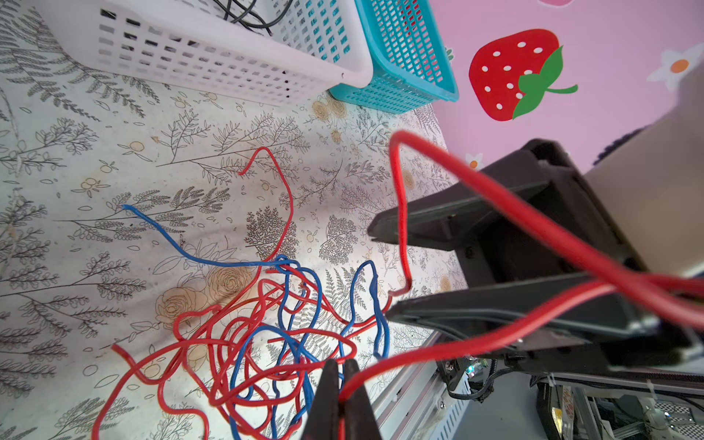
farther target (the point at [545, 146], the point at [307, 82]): The point at [307, 82]
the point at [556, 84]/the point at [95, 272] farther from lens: The point at [556, 84]
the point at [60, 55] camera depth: 18 centimetres
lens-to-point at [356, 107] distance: 41 centimetres
